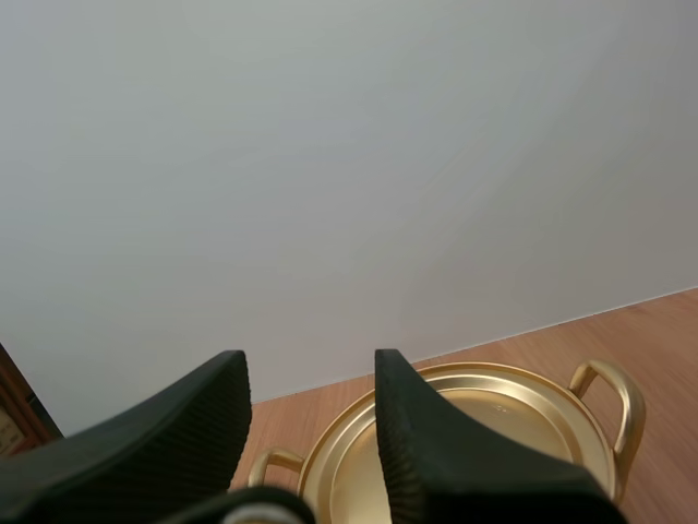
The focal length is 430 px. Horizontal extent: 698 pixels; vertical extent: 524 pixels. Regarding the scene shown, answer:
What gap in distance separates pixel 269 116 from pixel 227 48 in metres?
0.061

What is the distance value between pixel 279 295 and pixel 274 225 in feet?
0.239

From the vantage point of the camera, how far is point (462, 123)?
0.360 m

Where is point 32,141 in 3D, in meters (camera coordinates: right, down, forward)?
(-0.286, -0.105, 0.370)

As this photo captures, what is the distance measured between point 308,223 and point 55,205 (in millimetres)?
237

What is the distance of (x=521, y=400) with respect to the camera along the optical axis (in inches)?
10.13

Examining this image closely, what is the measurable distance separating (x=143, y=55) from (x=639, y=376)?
1.546 feet

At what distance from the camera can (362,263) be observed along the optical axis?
410 mm

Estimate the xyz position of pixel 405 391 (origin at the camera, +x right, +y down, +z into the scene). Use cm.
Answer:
(1.0, 2.7, 8.9)

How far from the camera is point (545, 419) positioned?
23.7cm

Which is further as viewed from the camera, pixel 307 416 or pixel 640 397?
pixel 307 416

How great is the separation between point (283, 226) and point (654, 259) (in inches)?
13.97

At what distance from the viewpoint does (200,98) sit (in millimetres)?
355

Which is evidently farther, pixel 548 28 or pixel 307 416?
pixel 307 416

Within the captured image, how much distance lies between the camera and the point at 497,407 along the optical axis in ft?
0.841

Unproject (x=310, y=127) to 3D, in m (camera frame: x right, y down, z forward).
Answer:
(-0.040, -0.114, 0.362)

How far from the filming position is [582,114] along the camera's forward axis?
1.164ft

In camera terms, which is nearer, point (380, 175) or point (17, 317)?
point (380, 175)

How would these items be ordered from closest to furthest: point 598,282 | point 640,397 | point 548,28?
point 640,397
point 548,28
point 598,282

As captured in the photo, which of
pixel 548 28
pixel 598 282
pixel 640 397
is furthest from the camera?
pixel 598 282

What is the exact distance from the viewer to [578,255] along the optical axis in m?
0.402

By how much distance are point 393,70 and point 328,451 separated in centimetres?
28.9

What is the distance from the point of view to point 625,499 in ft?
0.803
